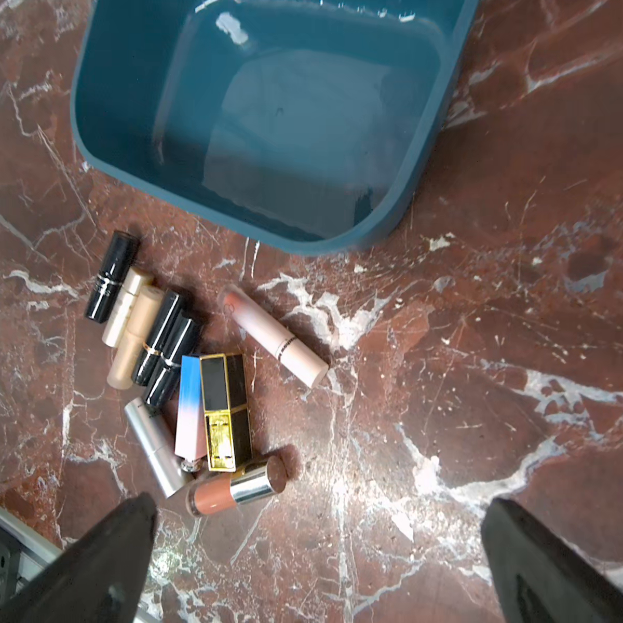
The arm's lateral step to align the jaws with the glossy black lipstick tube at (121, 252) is 165 mm left.
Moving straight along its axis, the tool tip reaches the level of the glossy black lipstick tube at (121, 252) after 219 mm.
